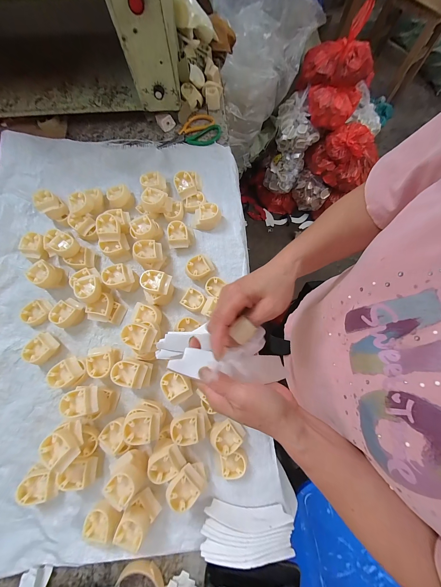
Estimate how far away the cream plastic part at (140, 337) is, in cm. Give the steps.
Edge pixels: (120, 334), (159, 334)
Real span ≈ 7.5 cm
Apparent span = 159 − 120 = 39 px
Focal length ≈ 230 px
Depth = focal length × real span ÷ apparent span = 230 × 7.5 ÷ 39 = 44.2 cm
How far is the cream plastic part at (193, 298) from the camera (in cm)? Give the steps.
Edge pixels: (183, 295), (203, 306)
Real span ≈ 5.2 cm
Apparent span = √((203 − 183)² + (306 − 295)²) = 23 px
Depth = focal length × real span ÷ apparent span = 230 × 5.2 ÷ 23 = 52.0 cm
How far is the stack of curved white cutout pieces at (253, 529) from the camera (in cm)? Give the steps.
Edge pixels: (201, 531), (292, 531)
Real span ≈ 16.1 cm
Apparent span = 292 − 201 = 91 px
Depth = focal length × real span ÷ apparent span = 230 × 16.1 ÷ 91 = 40.7 cm
